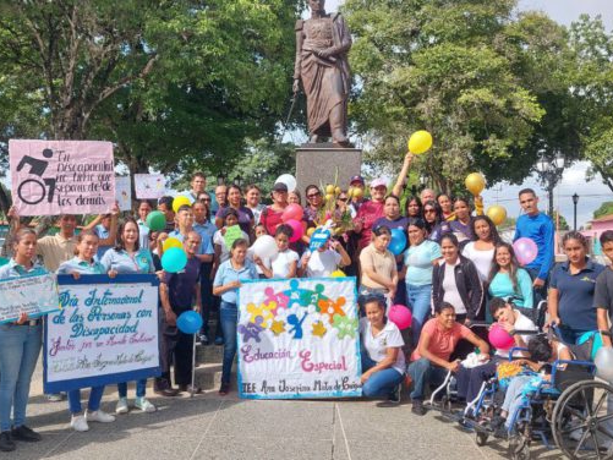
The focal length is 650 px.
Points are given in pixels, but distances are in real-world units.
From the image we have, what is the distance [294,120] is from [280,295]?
23604 mm

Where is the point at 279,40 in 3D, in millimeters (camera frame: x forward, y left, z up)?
(20892, 874, 6088)

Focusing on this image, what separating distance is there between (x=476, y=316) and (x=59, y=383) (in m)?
4.03

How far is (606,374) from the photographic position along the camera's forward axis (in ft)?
16.8

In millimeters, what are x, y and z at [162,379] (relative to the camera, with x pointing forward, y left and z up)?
(6759, 1521, -1579)

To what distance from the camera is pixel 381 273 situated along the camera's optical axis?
7078 millimetres

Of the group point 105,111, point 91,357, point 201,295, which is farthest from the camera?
point 105,111

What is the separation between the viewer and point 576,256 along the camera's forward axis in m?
5.90

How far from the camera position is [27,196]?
255 inches

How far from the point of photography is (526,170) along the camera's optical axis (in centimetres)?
3746

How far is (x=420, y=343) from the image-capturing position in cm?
636

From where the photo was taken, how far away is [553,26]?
107ft

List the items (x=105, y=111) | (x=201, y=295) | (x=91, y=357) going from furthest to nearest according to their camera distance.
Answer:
(x=105, y=111) → (x=201, y=295) → (x=91, y=357)

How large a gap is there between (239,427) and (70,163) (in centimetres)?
328

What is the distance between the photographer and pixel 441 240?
6.96 meters

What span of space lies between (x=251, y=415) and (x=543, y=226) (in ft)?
13.2

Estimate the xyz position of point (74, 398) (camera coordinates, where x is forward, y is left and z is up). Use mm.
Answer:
(5669, 2070, -1499)

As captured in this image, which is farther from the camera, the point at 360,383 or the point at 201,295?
the point at 201,295

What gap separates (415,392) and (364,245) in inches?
104

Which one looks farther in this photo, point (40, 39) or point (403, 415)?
point (40, 39)

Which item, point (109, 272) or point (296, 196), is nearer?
point (109, 272)

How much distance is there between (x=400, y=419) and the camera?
606 centimetres

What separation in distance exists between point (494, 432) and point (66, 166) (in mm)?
4842
